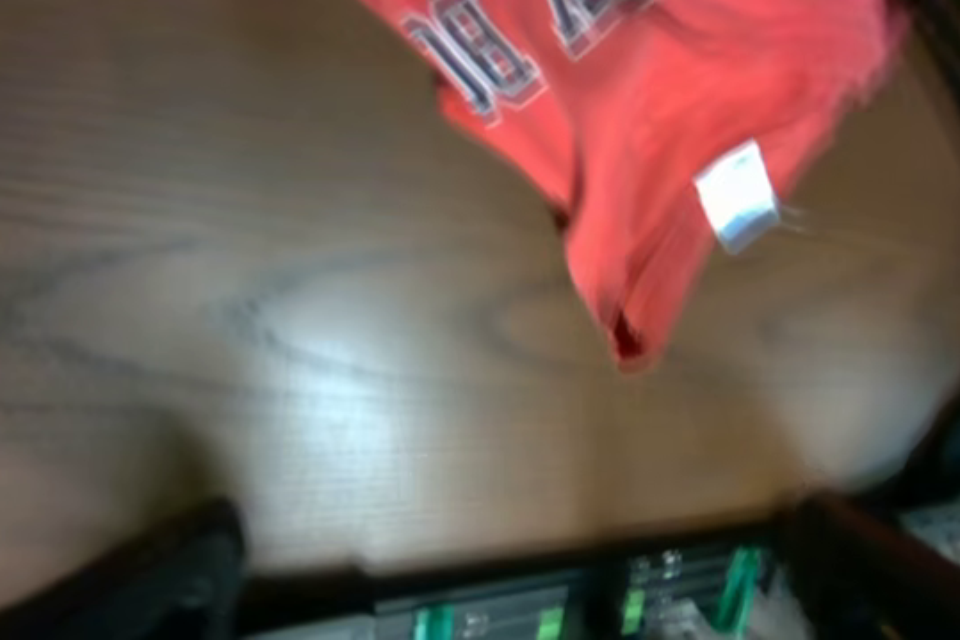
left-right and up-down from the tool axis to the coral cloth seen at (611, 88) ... Right by 2 inches; up by 2 inches.
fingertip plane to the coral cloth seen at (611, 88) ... 7 inches.
